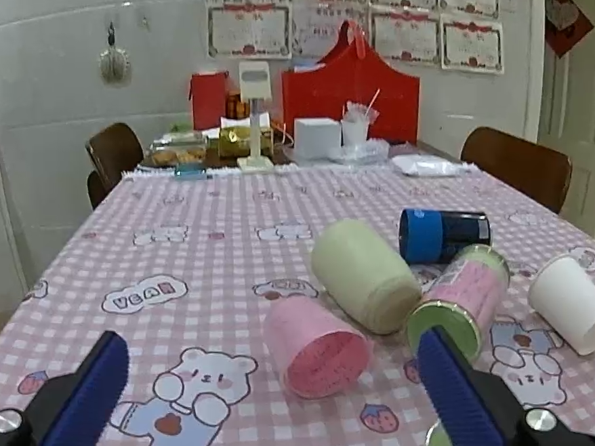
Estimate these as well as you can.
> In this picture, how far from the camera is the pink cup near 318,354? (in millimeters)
285
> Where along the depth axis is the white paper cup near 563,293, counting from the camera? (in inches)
12.8
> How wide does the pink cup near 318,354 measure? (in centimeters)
6.2
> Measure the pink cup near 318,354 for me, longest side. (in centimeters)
8.6
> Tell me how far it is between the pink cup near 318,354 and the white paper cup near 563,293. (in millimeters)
252
